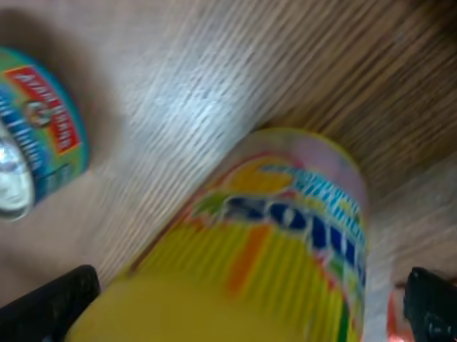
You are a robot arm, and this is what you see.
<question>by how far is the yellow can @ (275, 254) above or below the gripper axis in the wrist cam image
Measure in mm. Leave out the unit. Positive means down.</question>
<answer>-29</answer>
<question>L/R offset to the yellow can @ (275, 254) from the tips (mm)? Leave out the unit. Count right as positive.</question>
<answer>+5</answer>
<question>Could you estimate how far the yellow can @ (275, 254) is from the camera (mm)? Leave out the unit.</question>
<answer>63</answer>
